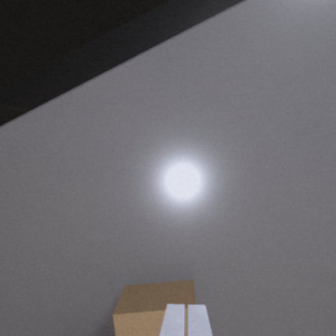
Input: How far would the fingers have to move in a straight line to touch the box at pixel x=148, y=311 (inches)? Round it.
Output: 4
